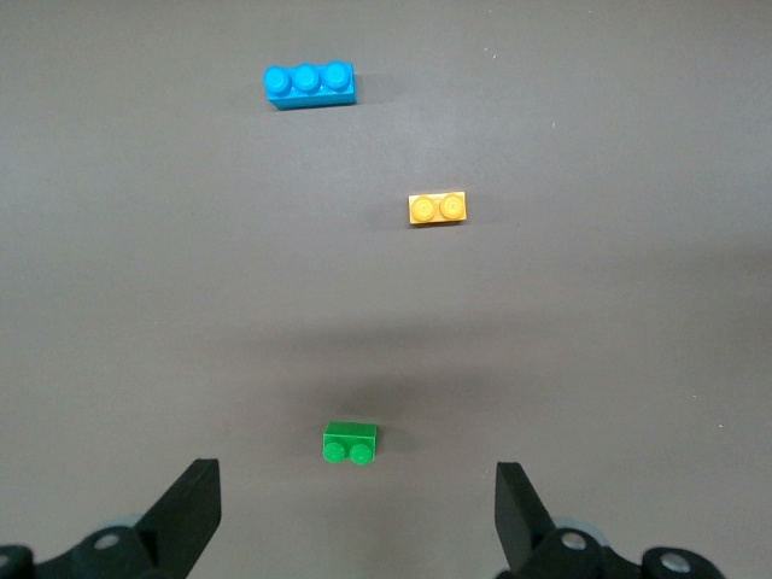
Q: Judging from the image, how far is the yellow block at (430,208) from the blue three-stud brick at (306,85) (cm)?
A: Approximately 18 cm.
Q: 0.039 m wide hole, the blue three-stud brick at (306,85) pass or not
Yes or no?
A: No.
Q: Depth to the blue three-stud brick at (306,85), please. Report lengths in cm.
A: Approximately 49 cm.
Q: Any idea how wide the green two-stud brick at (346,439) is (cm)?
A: Approximately 4 cm.
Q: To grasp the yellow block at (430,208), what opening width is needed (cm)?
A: Approximately 3 cm.
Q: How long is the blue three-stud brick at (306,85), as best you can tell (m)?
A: Approximately 0.09 m.
